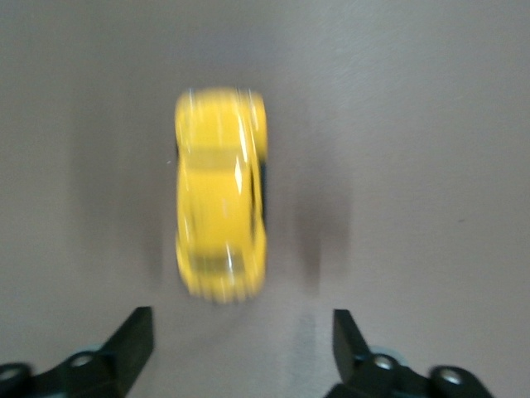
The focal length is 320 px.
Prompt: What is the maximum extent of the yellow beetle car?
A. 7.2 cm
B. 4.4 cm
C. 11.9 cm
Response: C.

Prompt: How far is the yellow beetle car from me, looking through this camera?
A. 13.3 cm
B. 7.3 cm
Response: A.

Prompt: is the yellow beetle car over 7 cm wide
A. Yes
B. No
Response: B.

